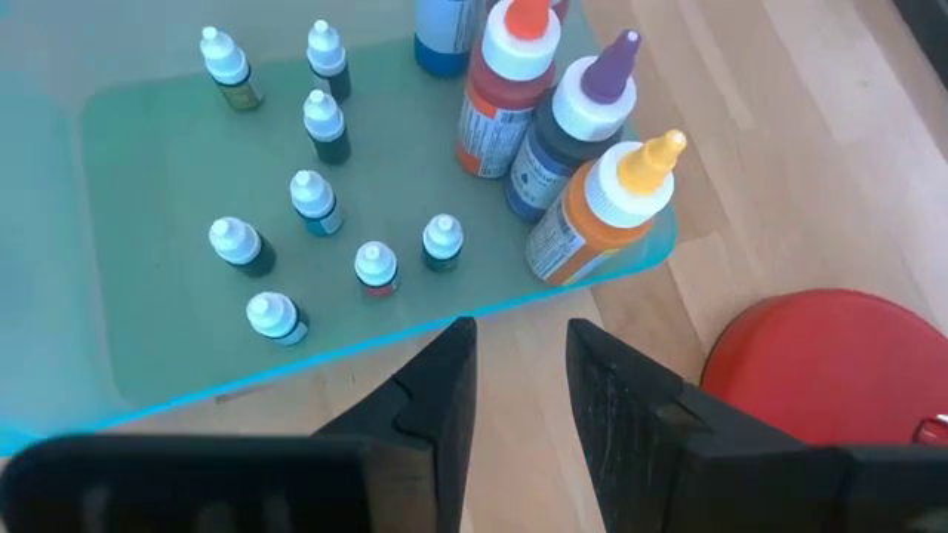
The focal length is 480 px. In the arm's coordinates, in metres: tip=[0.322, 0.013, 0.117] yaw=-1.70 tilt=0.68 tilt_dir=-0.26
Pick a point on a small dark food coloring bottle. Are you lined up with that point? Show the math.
Small dark food coloring bottle: pixel (242, 246)
Going straight down, the gripper lands at: (466, 385)
Gap right in the picture ~ -0.097 m
Gap up in the picture ~ 0.052 m
Picture right, in the arm's axes = (cos(yaw), sin(yaw)) = (cos(-1.70), sin(-1.70)) = (-0.129, -0.992)
Picture up, in the arm's axes = (-sin(yaw), cos(yaw)) = (0.992, -0.129)
Move = gap right * picture right + gap up * picture up = -0.097 * (-0.129, -0.992) + 0.052 * (0.992, -0.129) = (0.064, 0.090) m
Target = tip + move = (0.322, 0.013) + (0.064, 0.090) = (0.386, 0.103) m
Length of the move = sqrt(0.064**2 + 0.090**2) = 0.110 m
Lined up (within 0.02 m)? 0.110 >= 0.02, so no
